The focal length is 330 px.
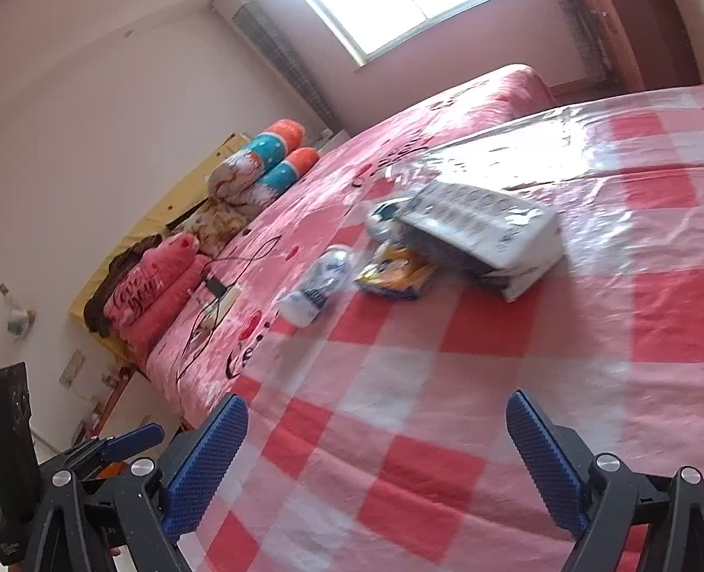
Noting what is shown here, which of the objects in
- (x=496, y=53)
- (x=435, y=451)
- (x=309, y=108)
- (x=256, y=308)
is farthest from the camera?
(x=309, y=108)

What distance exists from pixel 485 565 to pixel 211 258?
77.91 inches

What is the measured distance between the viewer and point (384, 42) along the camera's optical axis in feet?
7.409

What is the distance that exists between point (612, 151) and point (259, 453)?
0.388 m

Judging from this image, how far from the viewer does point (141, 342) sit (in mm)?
1445

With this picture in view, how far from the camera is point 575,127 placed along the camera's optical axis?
0.856 feet

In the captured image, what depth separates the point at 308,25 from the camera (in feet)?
7.459

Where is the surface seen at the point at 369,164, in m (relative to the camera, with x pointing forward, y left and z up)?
(1.064, -0.054, 0.404)

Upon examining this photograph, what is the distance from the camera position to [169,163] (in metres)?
2.132

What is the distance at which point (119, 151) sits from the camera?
1856 mm

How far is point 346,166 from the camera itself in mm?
1290

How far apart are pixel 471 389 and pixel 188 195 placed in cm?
244.2

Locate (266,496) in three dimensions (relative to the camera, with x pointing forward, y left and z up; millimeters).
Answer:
(197, 64, -147)

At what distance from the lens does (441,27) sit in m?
1.875

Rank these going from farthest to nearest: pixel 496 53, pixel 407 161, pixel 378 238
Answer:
pixel 496 53 → pixel 407 161 → pixel 378 238

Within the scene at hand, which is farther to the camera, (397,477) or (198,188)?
(198,188)

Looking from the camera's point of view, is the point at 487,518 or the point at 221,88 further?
the point at 221,88

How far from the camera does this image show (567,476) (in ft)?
0.196

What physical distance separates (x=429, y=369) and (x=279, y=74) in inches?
130.76

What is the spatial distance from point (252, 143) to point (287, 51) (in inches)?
52.30

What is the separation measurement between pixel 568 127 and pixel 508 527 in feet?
1.175

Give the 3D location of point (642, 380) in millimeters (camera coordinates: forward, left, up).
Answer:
(99, -125, -40)
